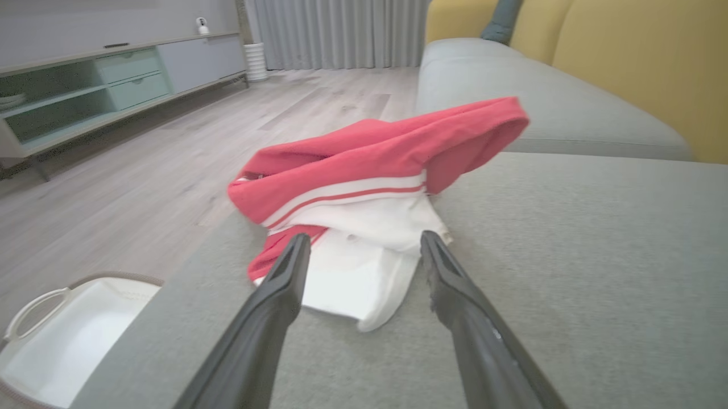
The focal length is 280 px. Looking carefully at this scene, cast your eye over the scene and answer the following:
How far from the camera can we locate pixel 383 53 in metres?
3.327

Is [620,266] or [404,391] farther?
[620,266]

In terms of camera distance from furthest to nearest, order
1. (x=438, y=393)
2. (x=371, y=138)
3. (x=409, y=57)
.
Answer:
(x=409, y=57)
(x=371, y=138)
(x=438, y=393)

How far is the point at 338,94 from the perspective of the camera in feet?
7.786

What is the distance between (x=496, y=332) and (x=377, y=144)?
15.1 centimetres

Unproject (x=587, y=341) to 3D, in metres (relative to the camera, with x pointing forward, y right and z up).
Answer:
(0.170, 0.144, -0.081)

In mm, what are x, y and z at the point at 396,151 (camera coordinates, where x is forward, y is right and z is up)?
(184, 22, 42)

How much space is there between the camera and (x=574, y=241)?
236 millimetres

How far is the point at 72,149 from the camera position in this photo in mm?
1631

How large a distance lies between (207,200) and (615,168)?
1173 mm

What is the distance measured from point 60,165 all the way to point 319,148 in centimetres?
203.6

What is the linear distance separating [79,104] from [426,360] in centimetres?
230.6

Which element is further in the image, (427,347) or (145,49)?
(145,49)

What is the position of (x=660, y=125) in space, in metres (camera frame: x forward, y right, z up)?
(0.551, 0.631, 0.192)

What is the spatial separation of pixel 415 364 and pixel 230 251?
0.206 metres

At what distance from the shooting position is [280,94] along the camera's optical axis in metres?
2.479

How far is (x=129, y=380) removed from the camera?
0.188 m

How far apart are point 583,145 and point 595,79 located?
64.6 cm

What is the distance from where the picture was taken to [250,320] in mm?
67

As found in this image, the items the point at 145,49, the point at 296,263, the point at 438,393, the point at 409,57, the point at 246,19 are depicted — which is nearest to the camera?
the point at 296,263

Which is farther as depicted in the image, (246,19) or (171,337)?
(246,19)

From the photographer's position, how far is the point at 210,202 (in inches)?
41.48

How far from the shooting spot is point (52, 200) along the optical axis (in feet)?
3.710
